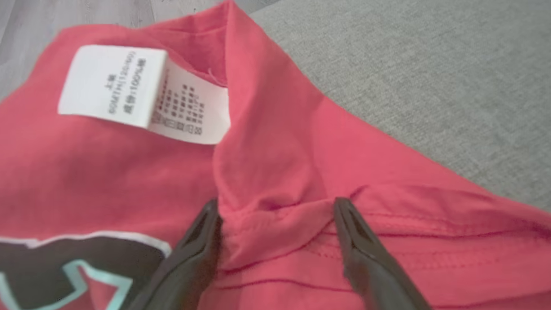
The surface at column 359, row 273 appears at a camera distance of 7.6 centimetres.
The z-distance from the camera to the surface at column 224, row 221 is 9.4 centimetres.
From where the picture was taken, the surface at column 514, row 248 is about 8.4 centimetres away.
